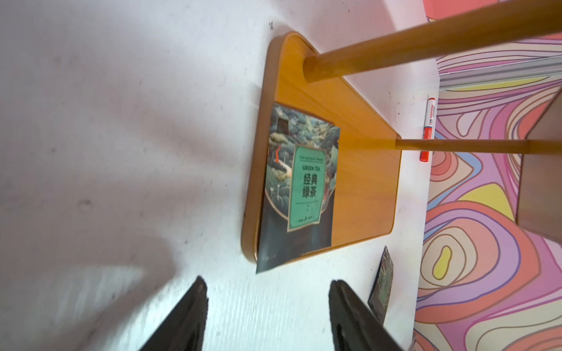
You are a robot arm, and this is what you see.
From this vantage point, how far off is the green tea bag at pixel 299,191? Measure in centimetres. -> 14.5
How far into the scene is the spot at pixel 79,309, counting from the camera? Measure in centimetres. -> 7.5
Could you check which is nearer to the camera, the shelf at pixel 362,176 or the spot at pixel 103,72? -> spot at pixel 103,72
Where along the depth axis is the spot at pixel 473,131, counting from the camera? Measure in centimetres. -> 68.2
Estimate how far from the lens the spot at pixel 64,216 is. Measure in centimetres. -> 6.9
